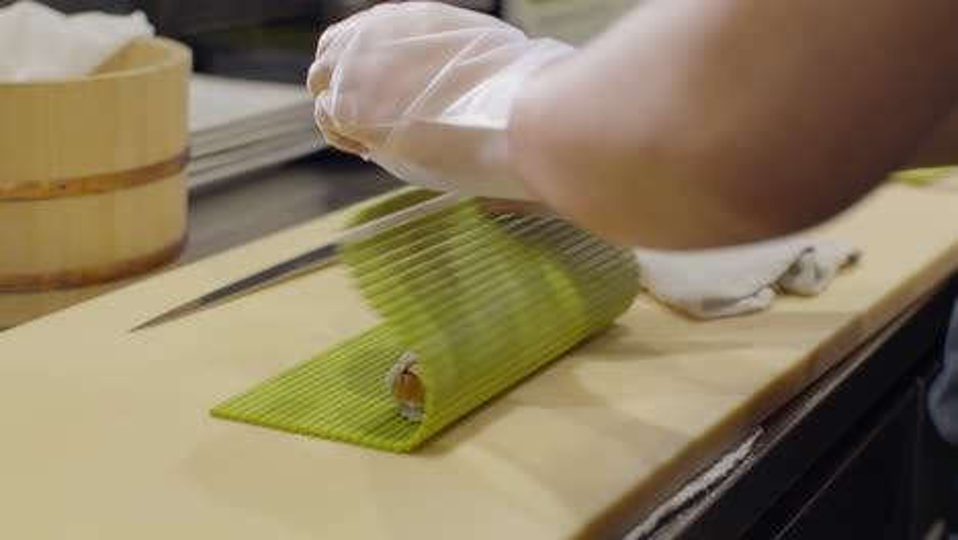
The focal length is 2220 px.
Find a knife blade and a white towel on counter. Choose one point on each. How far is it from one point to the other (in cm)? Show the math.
Knife blade: pixel (299, 262), depth: about 151.1 cm
White towel on counter: pixel (742, 275), depth: about 144.4 cm
Offset across the image: about 29.3 cm
Depth offset = 151.1 - 144.4 = 6.7 cm
Straight-line distance = sqrt(offset across the image^2 + depth offset^2) = sqrt(29.3^2 + 6.7^2) = 30.1 cm
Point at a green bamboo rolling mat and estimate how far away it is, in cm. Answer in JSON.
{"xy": [447, 320], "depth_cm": 124.5}
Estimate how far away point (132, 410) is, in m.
1.280
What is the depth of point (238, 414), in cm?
126.9
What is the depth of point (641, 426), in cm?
126.3
